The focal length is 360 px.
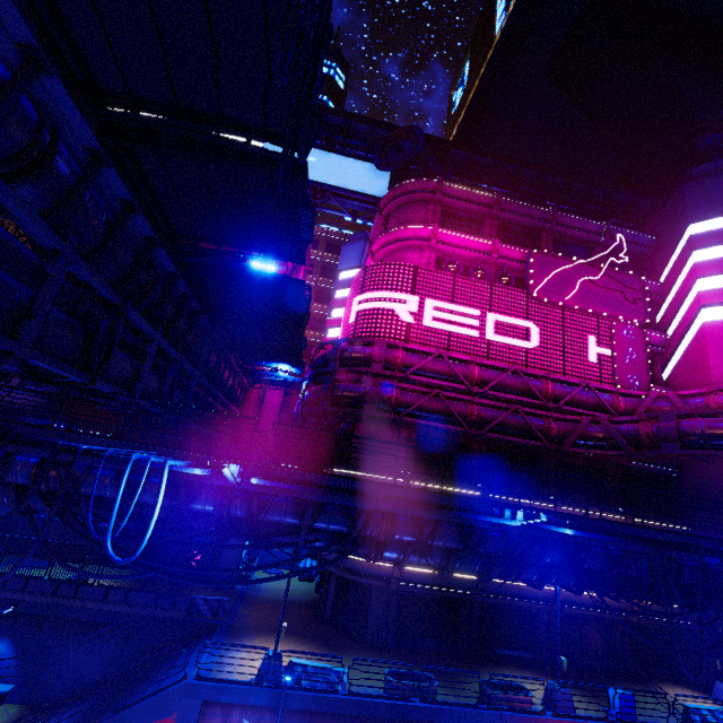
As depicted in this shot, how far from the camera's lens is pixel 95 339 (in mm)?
9109

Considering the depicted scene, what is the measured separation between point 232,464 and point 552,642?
24.2m

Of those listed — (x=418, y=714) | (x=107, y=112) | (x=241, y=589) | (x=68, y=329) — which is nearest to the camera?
(x=107, y=112)

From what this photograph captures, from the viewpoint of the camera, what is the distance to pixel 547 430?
22.0 m

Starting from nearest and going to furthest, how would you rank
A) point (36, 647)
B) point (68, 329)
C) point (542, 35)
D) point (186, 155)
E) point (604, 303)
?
1. point (186, 155)
2. point (68, 329)
3. point (36, 647)
4. point (604, 303)
5. point (542, 35)

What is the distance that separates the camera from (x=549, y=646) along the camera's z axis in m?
21.6

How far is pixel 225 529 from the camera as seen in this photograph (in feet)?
37.0

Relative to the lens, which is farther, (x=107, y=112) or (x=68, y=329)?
(x=68, y=329)

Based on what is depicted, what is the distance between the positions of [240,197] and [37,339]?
5467 mm

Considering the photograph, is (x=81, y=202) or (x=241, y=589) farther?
(x=241, y=589)

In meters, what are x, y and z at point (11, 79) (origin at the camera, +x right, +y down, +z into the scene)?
(-5.51, -4.44, 5.70)

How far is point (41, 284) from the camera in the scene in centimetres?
824

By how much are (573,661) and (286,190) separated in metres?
29.5

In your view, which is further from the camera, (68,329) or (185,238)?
(185,238)

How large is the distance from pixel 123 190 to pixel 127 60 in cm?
316

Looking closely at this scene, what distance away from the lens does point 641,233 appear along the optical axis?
103 feet

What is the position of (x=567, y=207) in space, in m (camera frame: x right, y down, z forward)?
(22.99, -17.20, 40.31)

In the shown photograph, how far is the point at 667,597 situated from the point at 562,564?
4573mm

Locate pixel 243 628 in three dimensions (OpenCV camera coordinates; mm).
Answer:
(-6393, 14469, 19578)

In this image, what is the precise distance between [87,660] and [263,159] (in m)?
25.1

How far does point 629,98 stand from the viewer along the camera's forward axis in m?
41.8

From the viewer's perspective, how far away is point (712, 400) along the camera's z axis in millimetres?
21062

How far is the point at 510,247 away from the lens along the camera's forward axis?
28.6 metres
